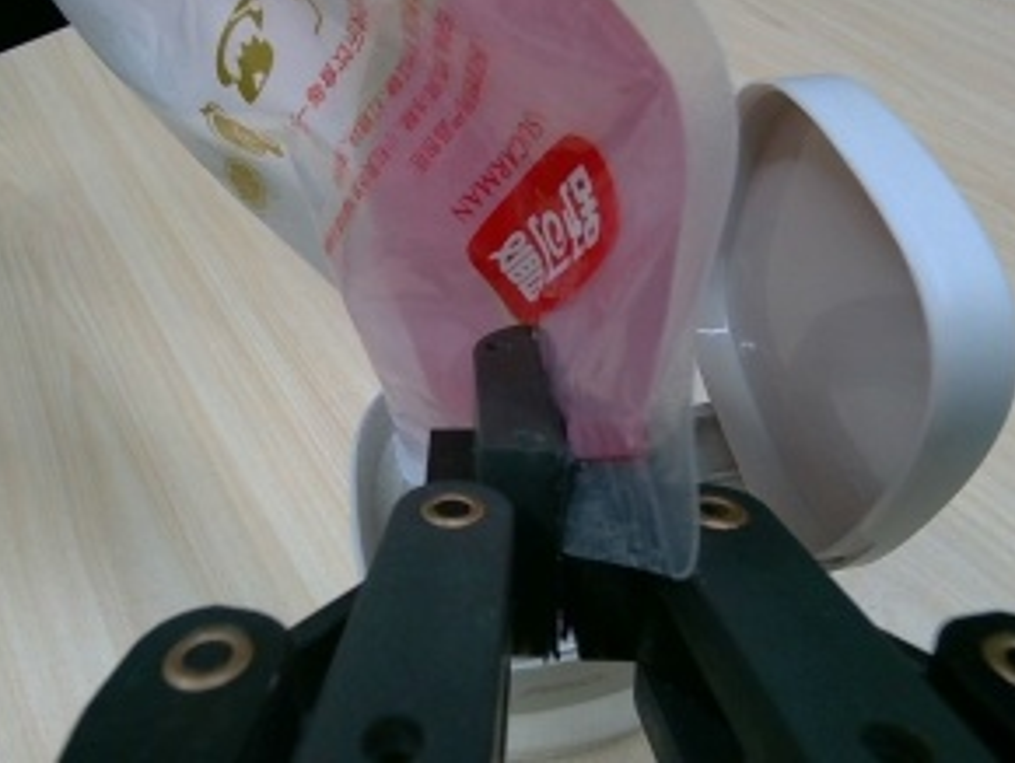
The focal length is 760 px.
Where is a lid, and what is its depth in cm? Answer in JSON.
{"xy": [859, 313], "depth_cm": 11.9}
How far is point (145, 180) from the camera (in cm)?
41.3
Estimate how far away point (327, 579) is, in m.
0.264
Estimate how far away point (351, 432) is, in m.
0.300
